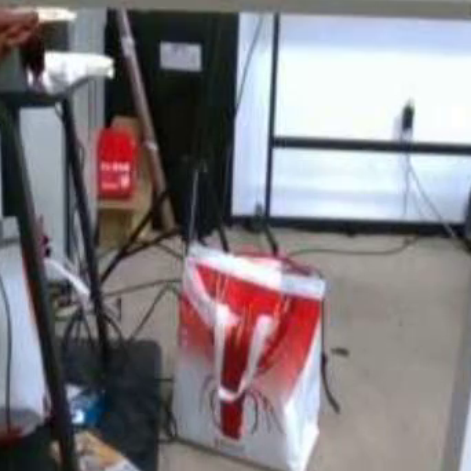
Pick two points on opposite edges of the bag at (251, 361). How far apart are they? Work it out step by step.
Actual size ≈ 28.6 cm
Edge pixels: (177, 356), (320, 366)
Size in pixels = sqrt((320 - 177)^2 + (366 - 356)^2) = 143 px
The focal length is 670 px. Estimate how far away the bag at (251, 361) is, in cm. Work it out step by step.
Depth = focal length * actual size / size in pixels = 670 * 28.6 / 143 = 134.0 cm
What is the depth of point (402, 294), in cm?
229.8
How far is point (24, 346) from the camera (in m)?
1.139
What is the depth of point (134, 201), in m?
2.562
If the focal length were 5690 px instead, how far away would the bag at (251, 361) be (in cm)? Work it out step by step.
Depth = focal length * actual size / size in pixels = 5690 * 28.6 / 143 = 1138.0 cm
